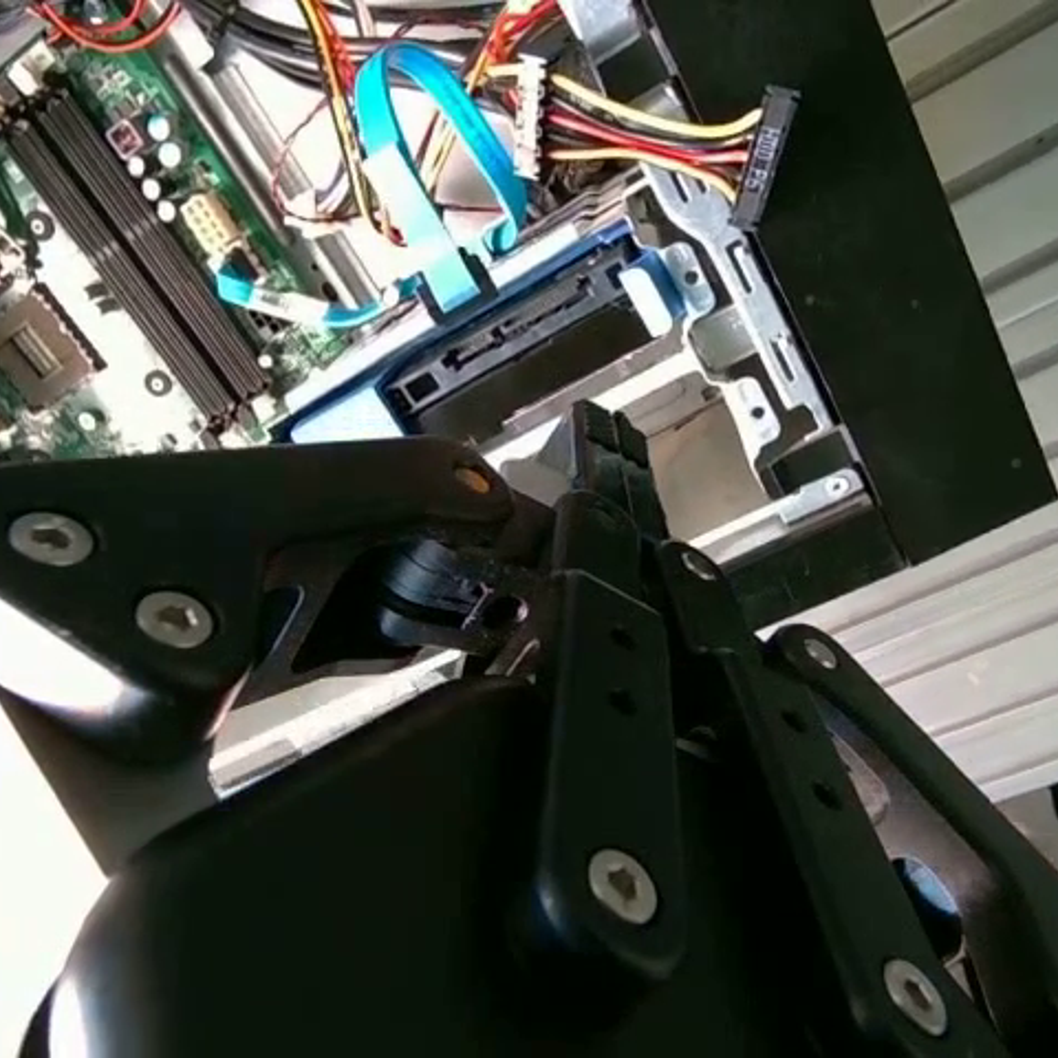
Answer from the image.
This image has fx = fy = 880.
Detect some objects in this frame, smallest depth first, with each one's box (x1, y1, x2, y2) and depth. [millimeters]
blue flat SATA cable: [218, 42, 527, 328], 161 mm
black RAM module: [2, 88, 267, 421], 345 mm

